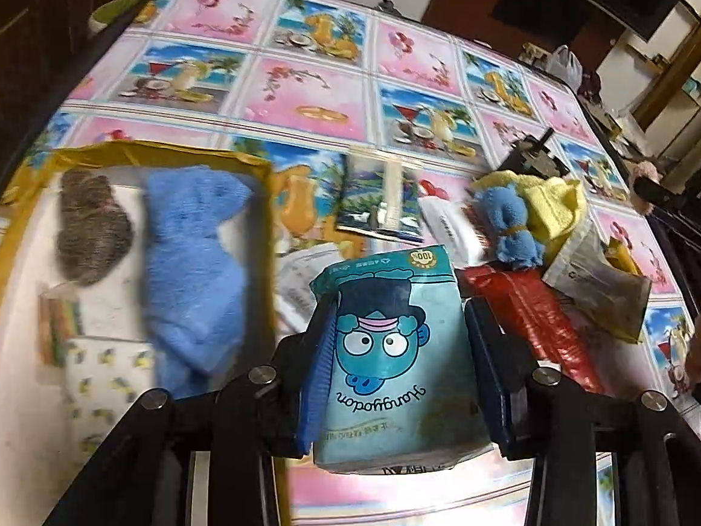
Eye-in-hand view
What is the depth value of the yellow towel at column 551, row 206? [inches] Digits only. 12.1
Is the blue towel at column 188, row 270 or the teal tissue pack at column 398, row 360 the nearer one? teal tissue pack
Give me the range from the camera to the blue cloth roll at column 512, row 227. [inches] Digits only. 11.7
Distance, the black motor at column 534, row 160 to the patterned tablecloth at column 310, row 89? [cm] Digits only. 24.5
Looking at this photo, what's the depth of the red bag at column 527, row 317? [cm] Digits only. 25.9
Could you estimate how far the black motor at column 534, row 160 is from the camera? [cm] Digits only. 34.3
